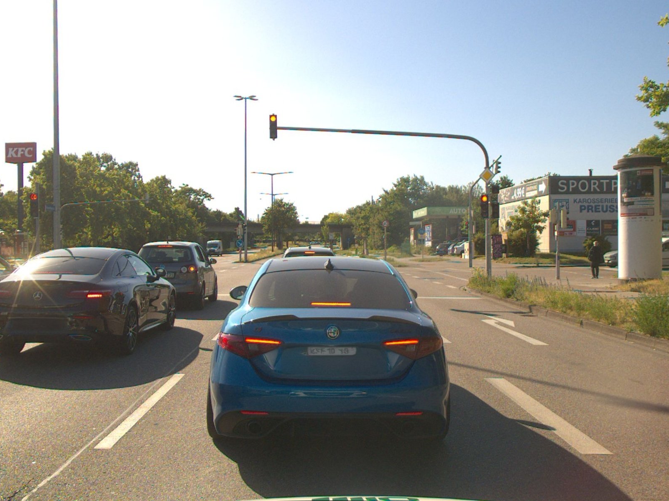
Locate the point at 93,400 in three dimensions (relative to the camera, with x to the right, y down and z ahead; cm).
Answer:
(-238, 141, 664)

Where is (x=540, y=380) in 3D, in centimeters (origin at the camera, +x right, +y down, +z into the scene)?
(244, 148, 803)

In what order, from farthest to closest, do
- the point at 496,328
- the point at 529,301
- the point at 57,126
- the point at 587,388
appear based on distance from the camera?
1. the point at 57,126
2. the point at 529,301
3. the point at 496,328
4. the point at 587,388

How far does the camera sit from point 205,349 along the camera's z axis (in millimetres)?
10010

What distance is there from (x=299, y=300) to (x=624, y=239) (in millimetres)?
20802

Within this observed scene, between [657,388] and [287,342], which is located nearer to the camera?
[287,342]

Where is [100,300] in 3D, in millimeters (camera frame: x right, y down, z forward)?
(-3004, 611, 8652)

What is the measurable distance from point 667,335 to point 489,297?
32.2 ft

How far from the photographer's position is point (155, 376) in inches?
312

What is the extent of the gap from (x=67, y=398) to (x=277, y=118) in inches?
729

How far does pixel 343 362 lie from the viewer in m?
4.59

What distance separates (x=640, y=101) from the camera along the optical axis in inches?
1019

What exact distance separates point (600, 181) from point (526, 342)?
160ft

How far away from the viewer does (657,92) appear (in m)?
24.7

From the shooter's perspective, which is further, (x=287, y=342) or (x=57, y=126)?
(x=57, y=126)

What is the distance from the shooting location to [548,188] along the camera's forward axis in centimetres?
5569

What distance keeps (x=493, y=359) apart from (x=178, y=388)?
4.50 meters

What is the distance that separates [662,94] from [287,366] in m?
24.3

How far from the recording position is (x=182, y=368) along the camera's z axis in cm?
844

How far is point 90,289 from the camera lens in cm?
856

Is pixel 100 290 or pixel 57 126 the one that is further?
pixel 57 126

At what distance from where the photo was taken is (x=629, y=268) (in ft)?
74.8

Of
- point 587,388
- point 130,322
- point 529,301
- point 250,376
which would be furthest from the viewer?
point 529,301
